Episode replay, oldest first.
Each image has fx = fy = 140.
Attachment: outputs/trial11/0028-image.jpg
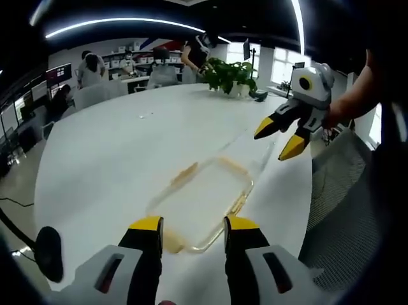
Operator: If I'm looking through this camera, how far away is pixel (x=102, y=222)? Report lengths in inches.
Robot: roughly 6.0 inches
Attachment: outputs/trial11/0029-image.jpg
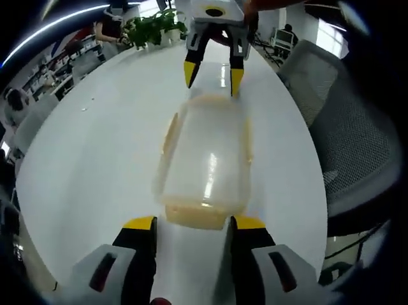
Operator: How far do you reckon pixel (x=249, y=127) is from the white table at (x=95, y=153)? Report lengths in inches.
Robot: roughly 10.8 inches
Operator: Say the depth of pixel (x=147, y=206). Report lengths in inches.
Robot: roughly 5.7 inches
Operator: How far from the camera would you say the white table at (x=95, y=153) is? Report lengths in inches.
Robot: roughly 7.8 inches
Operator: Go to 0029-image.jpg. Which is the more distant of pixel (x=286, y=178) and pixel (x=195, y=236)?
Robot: pixel (x=286, y=178)
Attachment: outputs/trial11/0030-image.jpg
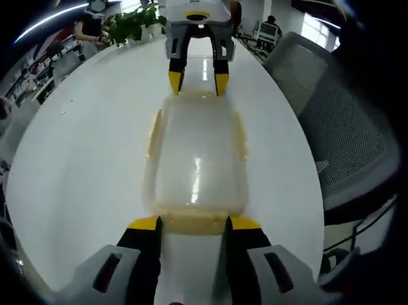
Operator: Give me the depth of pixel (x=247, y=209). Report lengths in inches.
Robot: roughly 5.1 inches
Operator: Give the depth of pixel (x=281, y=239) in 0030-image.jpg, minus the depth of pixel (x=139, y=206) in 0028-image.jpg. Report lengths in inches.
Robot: -3.2 inches
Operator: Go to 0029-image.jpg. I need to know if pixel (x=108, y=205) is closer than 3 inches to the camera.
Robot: no
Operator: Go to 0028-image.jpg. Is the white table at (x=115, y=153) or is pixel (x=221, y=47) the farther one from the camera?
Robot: pixel (x=221, y=47)
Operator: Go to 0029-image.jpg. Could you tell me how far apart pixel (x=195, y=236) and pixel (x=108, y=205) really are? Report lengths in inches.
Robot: roughly 4.9 inches
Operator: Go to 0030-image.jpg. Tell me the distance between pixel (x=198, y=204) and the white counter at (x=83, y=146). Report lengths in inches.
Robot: roughly 8.7 inches
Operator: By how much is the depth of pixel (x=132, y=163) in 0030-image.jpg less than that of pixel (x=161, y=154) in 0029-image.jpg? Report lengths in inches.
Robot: 1.0 inches
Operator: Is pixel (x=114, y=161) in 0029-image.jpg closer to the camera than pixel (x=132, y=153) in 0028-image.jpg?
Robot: yes
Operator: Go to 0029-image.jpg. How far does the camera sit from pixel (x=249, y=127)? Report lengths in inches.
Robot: roughly 8.0 inches
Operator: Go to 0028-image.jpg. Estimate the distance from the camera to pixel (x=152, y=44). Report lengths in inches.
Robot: roughly 146.0 inches
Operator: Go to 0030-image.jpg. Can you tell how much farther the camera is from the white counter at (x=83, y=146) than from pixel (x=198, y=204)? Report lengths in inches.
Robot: roughly 1.6 inches
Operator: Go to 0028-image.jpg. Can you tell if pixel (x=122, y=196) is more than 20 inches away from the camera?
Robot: no
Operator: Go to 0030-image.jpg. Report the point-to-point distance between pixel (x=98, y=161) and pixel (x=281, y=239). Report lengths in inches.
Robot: roughly 10.4 inches
